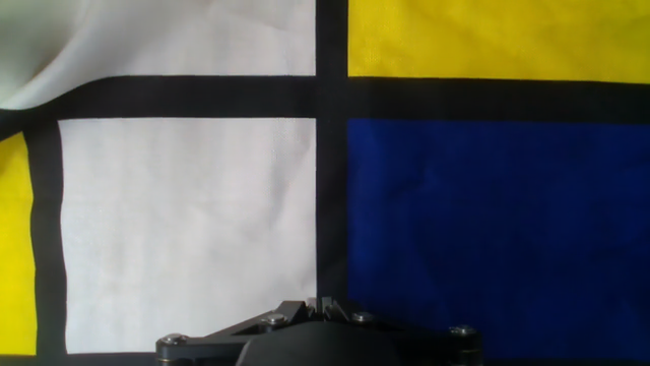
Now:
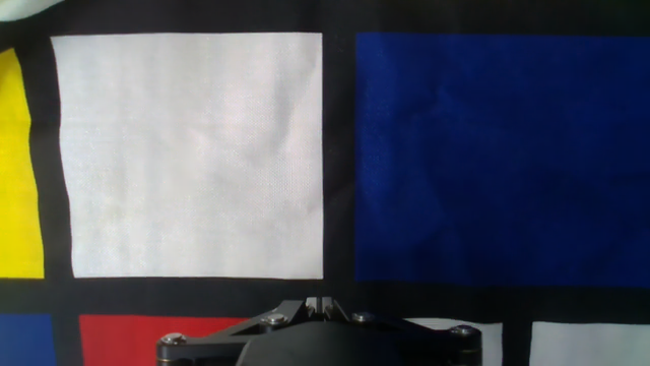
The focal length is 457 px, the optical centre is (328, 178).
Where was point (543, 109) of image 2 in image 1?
[521, 187]
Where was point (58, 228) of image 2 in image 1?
[53, 304]
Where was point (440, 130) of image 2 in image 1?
[426, 206]
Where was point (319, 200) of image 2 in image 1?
[313, 274]
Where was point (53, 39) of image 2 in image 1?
[60, 122]
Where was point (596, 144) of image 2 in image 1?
[572, 220]
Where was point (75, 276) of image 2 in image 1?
[68, 351]
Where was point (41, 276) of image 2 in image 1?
[33, 352]
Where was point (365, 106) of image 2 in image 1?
[356, 184]
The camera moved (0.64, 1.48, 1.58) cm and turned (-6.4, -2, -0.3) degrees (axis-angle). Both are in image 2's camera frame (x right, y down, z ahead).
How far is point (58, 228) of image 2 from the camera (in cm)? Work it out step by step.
In image 1: (53, 304)
Lens distortion: small
Corrected for the turn = (53, 304) rotated by (6.4, 2, 0.3) degrees = (80, 247)
Parallax in x = 80 - 58 = 22 px
Pixels from centre = 80 - 328 = -248 px
Depth = (focal length * move right - pixels from centre * move ahead) / parallax = (457 * 0.64 - (-248) * 1.58) / 22 = (292.48 - (-391.84)) / 22 = 684.32 / 22 = 31.1 cm
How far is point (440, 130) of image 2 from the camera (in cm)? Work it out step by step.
In image 1: (426, 206)
Lens distortion: small
Corrected for the turn = (426, 206) rotated by (6.4, 2, 0.3) degrees = (443, 155)
Parallax in y = 155 - 130 = 25 px
Pixels from centre = 155 - 178 = -23 px
Depth = (focal length * move down - pixels from centre * move ahead) / parallax = (457 * 1.48 - (-23) * 1.58) / 25 = (676.36 - (-36.34)) / 25 = 712.7 / 25 = 28.5 cm
